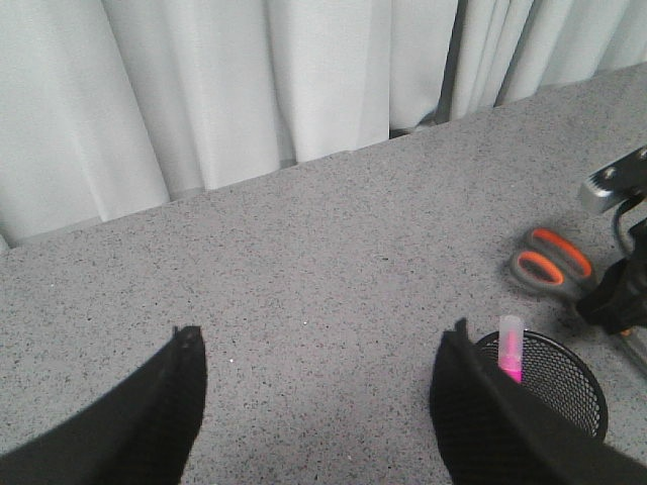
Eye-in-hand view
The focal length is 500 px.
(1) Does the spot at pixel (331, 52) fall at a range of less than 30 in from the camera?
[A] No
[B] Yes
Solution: B
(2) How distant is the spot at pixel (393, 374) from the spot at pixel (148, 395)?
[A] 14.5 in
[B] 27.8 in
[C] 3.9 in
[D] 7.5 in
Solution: A
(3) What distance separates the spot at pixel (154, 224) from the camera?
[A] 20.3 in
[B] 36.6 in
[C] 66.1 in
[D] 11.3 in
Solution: A
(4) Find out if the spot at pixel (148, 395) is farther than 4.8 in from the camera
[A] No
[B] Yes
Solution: A
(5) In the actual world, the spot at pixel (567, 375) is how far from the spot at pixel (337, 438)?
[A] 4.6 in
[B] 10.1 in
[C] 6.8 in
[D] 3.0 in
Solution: C
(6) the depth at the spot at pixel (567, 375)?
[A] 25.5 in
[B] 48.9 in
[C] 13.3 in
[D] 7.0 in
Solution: C
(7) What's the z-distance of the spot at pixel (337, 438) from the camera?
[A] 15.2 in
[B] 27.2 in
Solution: A
